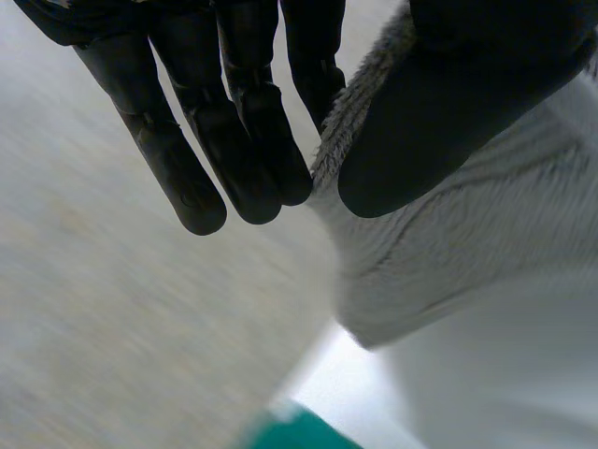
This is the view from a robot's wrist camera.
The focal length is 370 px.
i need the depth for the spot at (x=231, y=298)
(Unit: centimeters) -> approx. 55.6 centimeters
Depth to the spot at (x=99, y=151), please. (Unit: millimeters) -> approx. 523 millimeters
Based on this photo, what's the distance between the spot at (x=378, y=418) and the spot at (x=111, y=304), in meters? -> approx. 0.382 meters
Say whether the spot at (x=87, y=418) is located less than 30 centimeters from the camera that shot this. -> nope
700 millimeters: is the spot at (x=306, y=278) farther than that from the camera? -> nope
